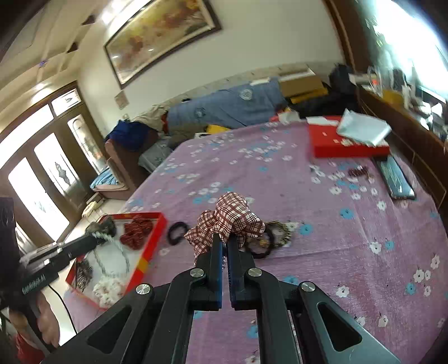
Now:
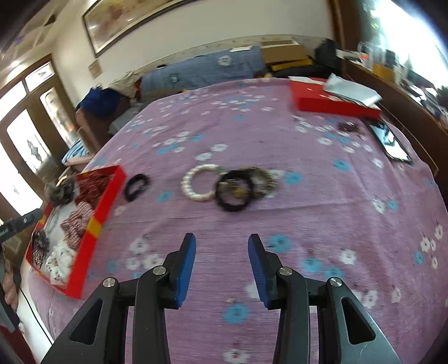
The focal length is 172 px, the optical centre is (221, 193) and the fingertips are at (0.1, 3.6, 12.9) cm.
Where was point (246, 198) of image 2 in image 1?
[267, 248]
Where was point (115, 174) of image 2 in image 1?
[158, 220]
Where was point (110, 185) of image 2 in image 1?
[154, 229]
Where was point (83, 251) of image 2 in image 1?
[132, 283]
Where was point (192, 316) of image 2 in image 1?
[224, 333]
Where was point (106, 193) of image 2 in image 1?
[151, 236]
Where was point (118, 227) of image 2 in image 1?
[164, 265]
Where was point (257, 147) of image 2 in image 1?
[278, 201]
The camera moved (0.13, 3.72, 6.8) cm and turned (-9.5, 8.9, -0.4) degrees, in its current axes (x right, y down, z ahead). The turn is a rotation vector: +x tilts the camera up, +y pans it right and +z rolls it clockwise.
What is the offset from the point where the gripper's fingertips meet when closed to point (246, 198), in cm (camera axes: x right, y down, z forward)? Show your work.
In image 1: (267, 248)
Lens distortion: too large to triangulate
Depth by eye ≈ 20.8 cm
Right of the camera = (x − centre x) × depth ÷ focal length = (246 − 221) × 20.8 ÷ 172 = 3.0 cm
Down from the camera = (y − centre y) × depth ÷ focal length = (198 − 193) × 20.8 ÷ 172 = 0.6 cm
From the fingertips = (right, down, depth) − fingertips = (3.0, 0.6, 20.8) − (0.1, 3.6, 12.9) = (2.9, -3.0, 7.9) cm
Between the fingers? no
